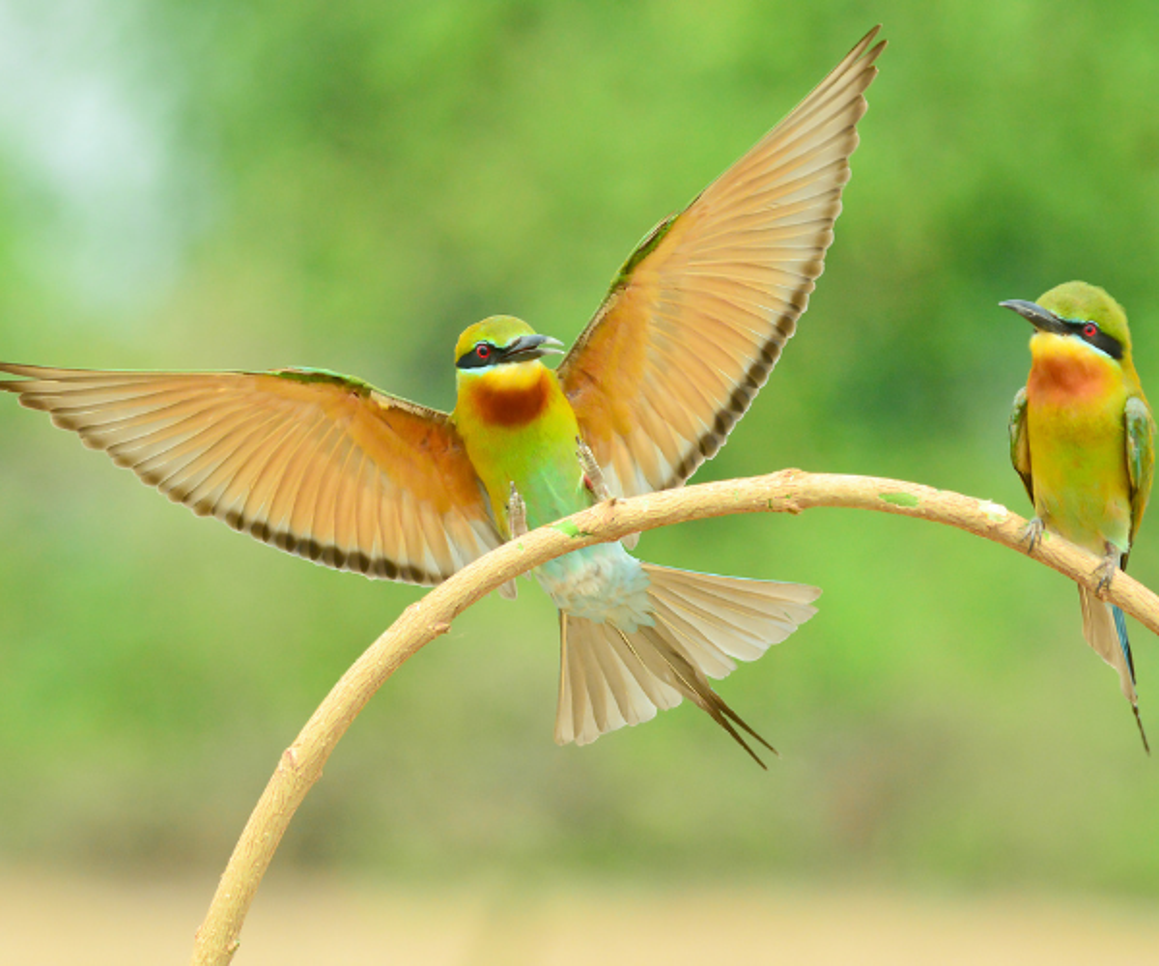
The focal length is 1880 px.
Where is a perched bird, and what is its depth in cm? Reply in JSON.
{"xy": [1084, 445], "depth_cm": 54.1}
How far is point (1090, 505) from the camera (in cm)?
54.7
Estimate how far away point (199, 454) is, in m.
0.527
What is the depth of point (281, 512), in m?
0.540
